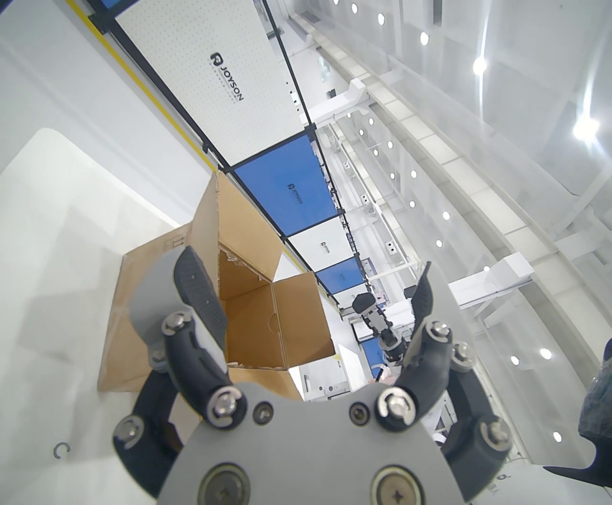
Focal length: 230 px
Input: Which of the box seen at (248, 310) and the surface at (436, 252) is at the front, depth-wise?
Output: The box seen at (248, 310)
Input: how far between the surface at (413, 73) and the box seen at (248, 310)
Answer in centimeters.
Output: 688.2 cm
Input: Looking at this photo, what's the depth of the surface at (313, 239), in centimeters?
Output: 383.3 cm
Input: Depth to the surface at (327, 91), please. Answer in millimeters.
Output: 6454 mm
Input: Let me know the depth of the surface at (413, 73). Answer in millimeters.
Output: 5211 mm
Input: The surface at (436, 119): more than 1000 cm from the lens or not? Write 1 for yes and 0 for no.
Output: 0
